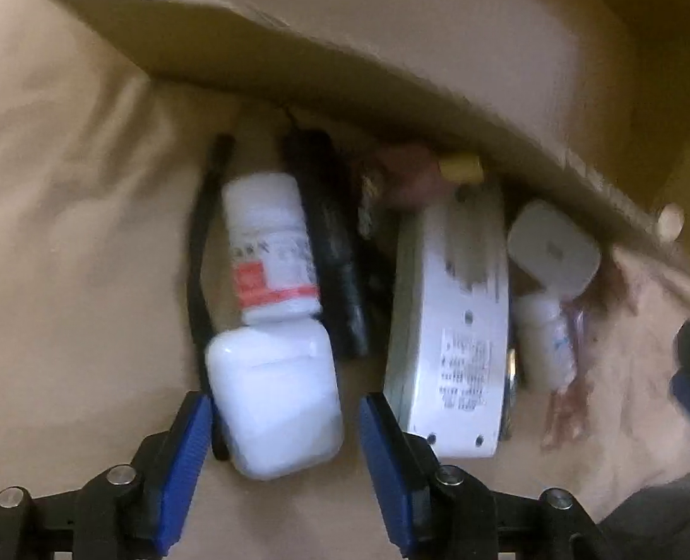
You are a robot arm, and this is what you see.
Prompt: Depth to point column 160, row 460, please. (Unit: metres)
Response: 0.07

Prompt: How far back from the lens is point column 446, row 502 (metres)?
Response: 0.06

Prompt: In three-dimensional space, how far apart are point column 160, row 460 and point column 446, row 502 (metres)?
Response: 0.06

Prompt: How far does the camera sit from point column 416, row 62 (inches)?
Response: 5

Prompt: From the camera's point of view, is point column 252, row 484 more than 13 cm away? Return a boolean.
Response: false

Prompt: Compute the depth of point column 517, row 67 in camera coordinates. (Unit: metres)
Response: 0.14

